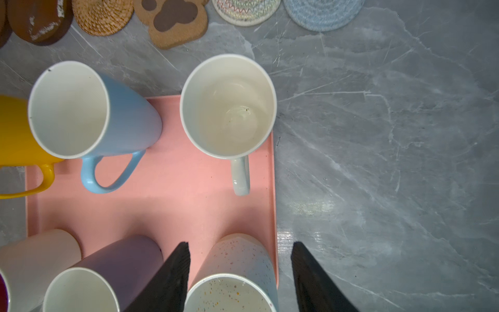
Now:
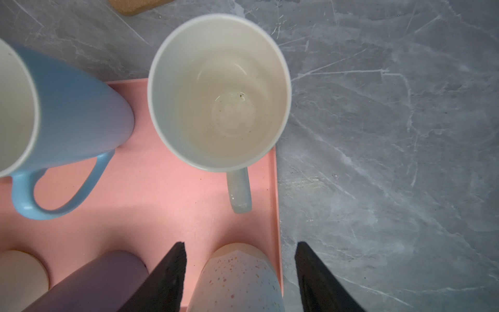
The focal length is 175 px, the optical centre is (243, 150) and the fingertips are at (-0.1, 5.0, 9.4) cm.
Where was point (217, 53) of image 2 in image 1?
[228, 79]
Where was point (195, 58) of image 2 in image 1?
[213, 82]
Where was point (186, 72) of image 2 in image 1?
[207, 91]
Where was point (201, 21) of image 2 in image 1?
[217, 58]
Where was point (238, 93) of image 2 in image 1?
[244, 108]
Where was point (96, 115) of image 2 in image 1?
[139, 120]
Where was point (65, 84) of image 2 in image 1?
[123, 97]
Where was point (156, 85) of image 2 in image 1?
[186, 99]
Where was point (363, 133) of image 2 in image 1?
[350, 143]
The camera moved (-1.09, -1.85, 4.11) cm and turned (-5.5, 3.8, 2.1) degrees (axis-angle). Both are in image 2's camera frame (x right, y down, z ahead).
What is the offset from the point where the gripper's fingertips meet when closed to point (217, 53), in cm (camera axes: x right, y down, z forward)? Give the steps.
Same point in image 1: (228, 79)
Lens distortion: small
With the camera's turn undone = (228, 79) rotated by (5.5, -3.8, -2.1) degrees = (212, 59)
Parallax in y = 59 − 53 = 6 px, too small to triangulate
Depth ≈ 12.0 cm
Right of the camera ≈ -1.8 cm
Down from the camera ≈ -6.2 cm
Offset = (right, down, depth) − fingertips = (-1.8, -6.2, 12.0) − (-0.1, 5.0, 9.4) = (-1.7, -11.2, 2.6) cm
Between the fingers? no
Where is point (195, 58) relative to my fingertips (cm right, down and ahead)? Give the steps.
Same point in image 1: (213, 82)
Lens distortion: small
With the camera's turn undone = (213, 82) rotated by (5.5, -3.8, -2.1) degrees = (196, 62)
Parallax in y = 62 − 58 = 4 px, too small to triangulate
Depth ≈ 11.5 cm
Right of the camera ≈ -3.1 cm
Down from the camera ≈ -5.7 cm
Offset = (right, down, depth) − fingertips = (-3.1, -5.7, 11.5) − (-0.1, 5.0, 9.4) = (-3.0, -10.7, 2.1) cm
Between the fingers? no
